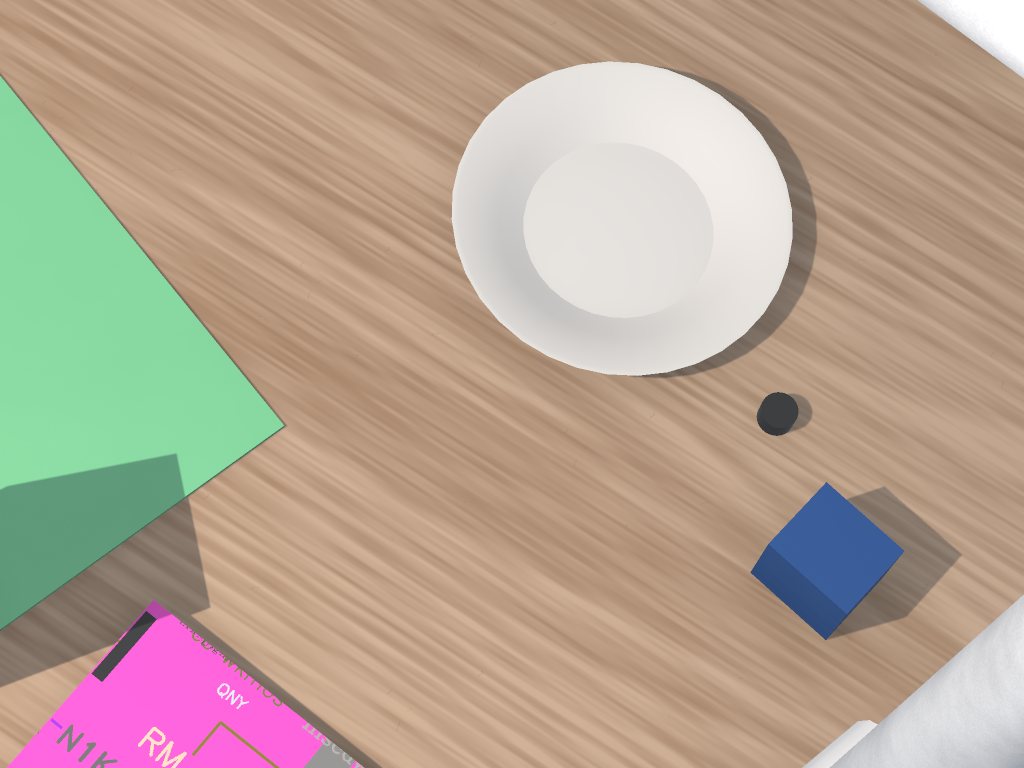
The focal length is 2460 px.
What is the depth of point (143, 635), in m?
1.148
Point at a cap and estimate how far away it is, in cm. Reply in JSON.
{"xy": [777, 413], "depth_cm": 121.6}
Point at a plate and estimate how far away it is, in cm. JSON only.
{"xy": [622, 218], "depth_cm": 125.5}
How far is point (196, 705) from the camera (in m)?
1.139
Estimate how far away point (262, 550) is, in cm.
118.2
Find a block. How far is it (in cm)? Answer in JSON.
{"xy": [826, 560], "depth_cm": 115.3}
